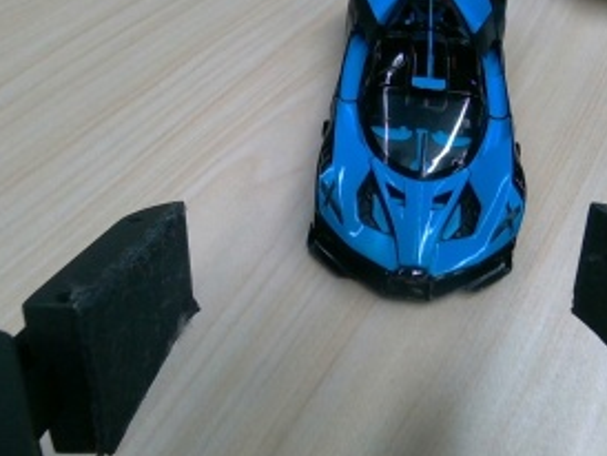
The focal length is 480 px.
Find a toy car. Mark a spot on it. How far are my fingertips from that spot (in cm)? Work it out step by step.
Where the fingertips would meet: at (382, 227), depth ≈ 11.4 cm
Toy car: at (422, 191), depth ≈ 15.2 cm
Ahead = object depth - fingertip depth = 15.2 - 11.4 = 3.8 cm
Right of the fingertips ≈ 1.6 cm
Down from the fingertips ≈ -0.9 cm
Total distance = sqrt(ahead^2 + right^2 + down^2) = sqrt(3.8^2 + 1.6^2 + (-0.9)^2) = 4.2 cm
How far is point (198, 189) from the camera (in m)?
0.176
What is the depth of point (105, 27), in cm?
22.8
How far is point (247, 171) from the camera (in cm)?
18.1
